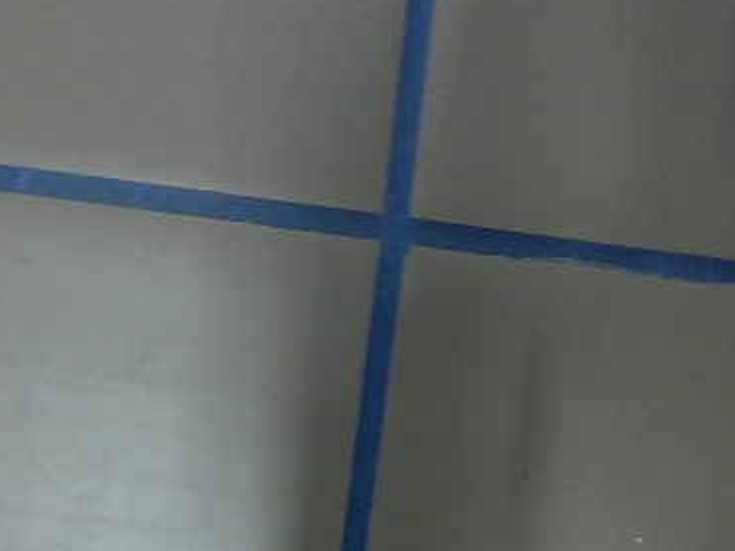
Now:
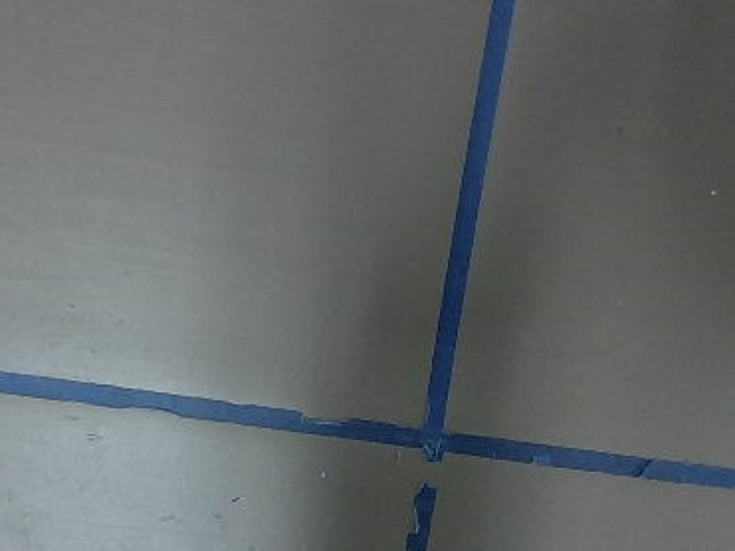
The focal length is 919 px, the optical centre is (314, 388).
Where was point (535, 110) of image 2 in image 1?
[425, 449]
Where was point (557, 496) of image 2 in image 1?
out of view
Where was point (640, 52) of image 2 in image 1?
[546, 383]
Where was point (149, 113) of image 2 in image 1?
out of view
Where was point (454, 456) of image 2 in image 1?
out of view
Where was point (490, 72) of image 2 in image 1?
[371, 409]
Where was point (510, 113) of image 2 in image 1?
[396, 454]
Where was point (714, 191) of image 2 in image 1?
[640, 535]
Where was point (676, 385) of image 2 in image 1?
out of view
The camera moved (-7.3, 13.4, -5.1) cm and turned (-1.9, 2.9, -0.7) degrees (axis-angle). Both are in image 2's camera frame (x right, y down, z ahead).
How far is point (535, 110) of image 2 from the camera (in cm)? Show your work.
Same point in image 1: (425, 449)
Lens distortion: small
Without the rotation = (425, 449) rotated by (1.9, -2.9, 0.7) degrees = (377, 419)
Shift in y = 419 - 110 = 309 px
Pixels from centre = 419 - 388 = 31 px
Depth = (focal length * move down - pixels from centre * move ahead) / shift = (919 * 13.4 - 31 * (-5.1)) / 309 = (12314.6 - (-158.1)) / 309 = 12472.7 / 309 = 40.4 cm
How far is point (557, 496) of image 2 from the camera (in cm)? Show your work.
Same point in image 1: out of view, so can't triangulate
Depth by eye: about 43.2 cm
